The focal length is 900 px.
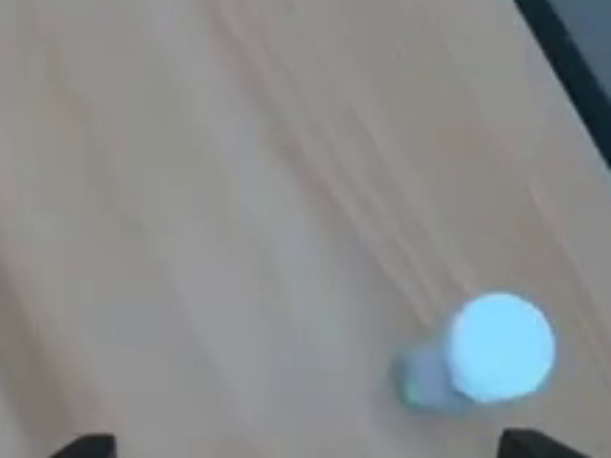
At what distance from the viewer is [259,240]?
287mm

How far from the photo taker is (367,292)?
0.948ft

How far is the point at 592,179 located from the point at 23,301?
0.632 feet

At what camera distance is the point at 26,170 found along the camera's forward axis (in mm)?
278

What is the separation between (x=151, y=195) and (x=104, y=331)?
46 mm

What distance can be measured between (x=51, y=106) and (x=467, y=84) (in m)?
0.14

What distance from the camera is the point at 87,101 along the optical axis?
0.29 metres

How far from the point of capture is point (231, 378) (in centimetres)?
27.2

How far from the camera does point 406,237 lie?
297 mm

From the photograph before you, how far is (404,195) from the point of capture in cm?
30.1

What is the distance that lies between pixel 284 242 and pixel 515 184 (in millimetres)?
82

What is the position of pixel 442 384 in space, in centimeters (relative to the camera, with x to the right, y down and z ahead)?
(3.6, 4.2, 24.2)

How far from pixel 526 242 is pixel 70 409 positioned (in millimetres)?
157

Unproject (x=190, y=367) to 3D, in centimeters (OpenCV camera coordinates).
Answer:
(-3.6, 4.3, 27.1)

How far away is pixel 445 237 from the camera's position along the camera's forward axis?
0.30m

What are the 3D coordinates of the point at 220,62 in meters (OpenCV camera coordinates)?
(-0.029, -0.054, 0.302)

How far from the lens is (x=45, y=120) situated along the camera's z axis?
0.28 m
